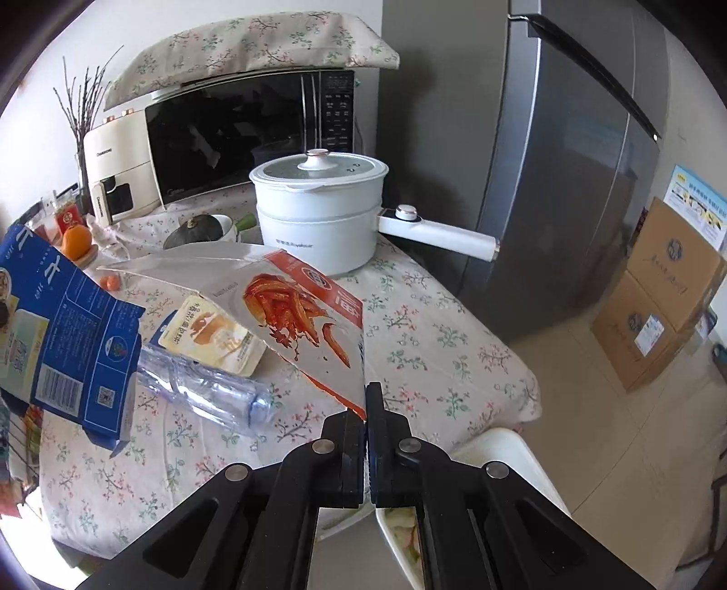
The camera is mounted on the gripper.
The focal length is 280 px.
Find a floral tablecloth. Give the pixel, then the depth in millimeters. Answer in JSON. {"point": [432, 327], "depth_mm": 408}
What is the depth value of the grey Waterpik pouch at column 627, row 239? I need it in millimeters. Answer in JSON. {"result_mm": null}
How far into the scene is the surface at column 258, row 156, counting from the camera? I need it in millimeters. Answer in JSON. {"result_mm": 497}
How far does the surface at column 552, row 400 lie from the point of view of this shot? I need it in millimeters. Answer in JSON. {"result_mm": 645}
